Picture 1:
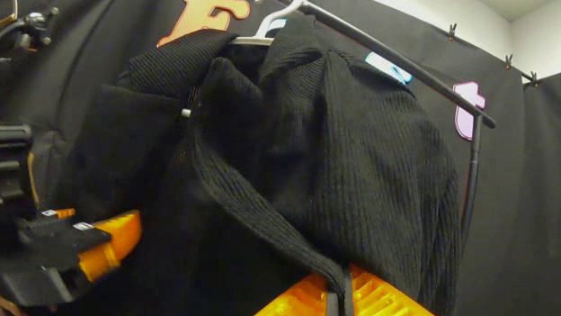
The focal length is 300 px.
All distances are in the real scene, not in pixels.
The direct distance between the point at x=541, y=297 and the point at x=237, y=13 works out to 1776 mm.
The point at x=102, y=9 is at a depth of 811 mm.
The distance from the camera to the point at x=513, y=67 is 1069 mm.
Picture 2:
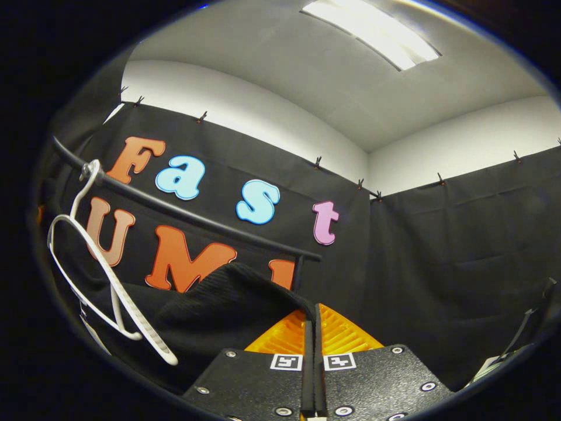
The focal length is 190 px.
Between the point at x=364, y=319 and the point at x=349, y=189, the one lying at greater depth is the point at x=349, y=189.
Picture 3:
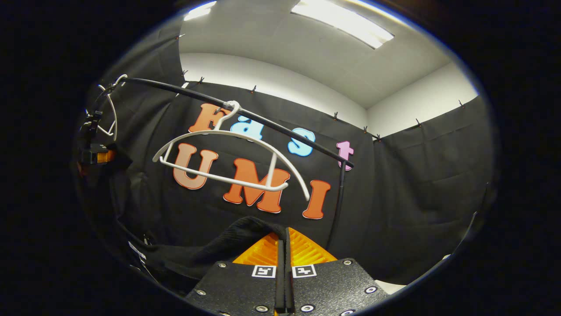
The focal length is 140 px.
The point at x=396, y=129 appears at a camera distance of 1612 mm.
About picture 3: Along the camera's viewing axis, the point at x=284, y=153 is 1009 mm out.
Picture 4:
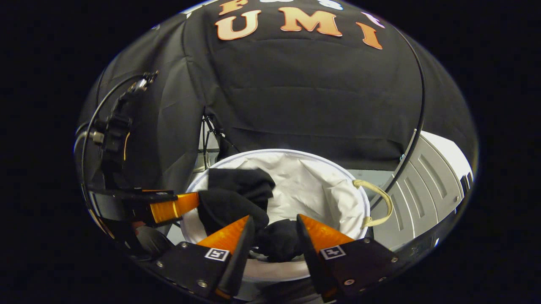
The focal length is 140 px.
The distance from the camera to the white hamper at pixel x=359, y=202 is 217 mm.
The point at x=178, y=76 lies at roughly 530 mm from the camera.
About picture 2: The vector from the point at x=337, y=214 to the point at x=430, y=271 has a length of 692 mm.
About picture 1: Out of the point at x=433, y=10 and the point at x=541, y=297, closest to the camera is the point at x=541, y=297.
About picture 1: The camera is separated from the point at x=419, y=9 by 1736 mm.
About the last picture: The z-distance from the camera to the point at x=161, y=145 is 678 mm.
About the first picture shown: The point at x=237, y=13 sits 1021 mm from the camera.
